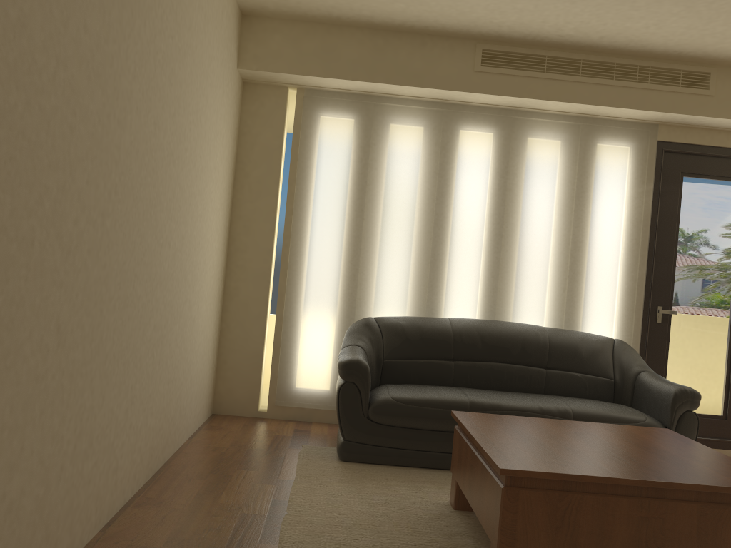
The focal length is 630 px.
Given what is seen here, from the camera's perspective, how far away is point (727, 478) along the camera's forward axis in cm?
250

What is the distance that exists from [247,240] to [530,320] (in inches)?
90.9

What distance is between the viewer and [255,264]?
194 inches

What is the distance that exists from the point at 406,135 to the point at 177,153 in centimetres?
219

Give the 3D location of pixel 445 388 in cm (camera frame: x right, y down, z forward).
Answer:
(53, 76, 419)

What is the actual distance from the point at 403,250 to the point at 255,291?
3.93ft

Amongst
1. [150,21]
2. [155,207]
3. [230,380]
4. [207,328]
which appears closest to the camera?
[150,21]

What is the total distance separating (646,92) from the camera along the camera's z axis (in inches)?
188

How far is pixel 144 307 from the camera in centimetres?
295

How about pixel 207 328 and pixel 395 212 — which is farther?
pixel 395 212

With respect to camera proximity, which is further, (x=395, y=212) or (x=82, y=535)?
(x=395, y=212)

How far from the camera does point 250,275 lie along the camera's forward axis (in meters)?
4.94

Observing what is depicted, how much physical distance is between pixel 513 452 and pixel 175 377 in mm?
2002

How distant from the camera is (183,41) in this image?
319 cm

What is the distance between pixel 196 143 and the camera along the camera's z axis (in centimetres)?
365

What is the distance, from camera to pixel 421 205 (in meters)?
4.97

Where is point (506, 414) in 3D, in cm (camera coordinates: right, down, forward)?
(87, 87, 393)

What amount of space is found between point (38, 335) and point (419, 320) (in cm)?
308

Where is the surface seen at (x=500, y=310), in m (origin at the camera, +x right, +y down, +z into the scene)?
(1.07, 0.28, 4.99)

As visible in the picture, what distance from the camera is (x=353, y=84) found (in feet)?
15.6

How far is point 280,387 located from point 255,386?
0.20 meters

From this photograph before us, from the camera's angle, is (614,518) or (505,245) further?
(505,245)

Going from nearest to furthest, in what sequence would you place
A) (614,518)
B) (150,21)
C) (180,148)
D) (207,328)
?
(614,518), (150,21), (180,148), (207,328)
